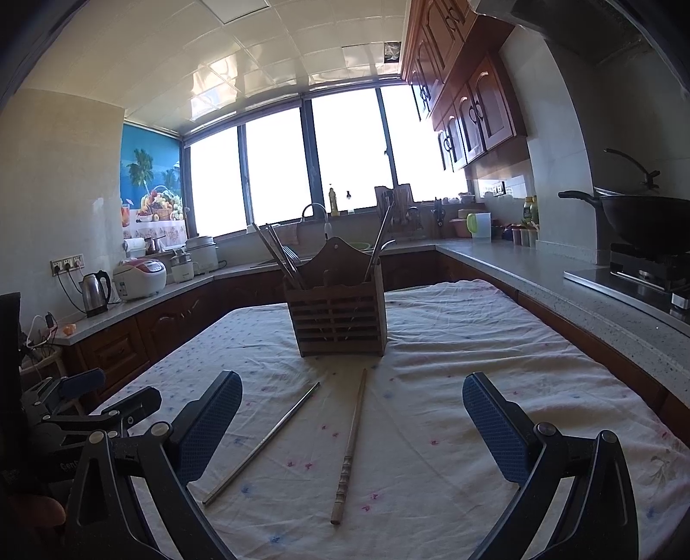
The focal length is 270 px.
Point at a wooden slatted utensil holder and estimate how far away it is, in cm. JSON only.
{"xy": [339, 315], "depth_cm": 40.0}
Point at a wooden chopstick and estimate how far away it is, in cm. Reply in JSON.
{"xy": [336, 516], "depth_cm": 14.6}
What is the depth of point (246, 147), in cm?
208.2
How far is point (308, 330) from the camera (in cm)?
42.3
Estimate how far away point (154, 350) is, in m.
1.030
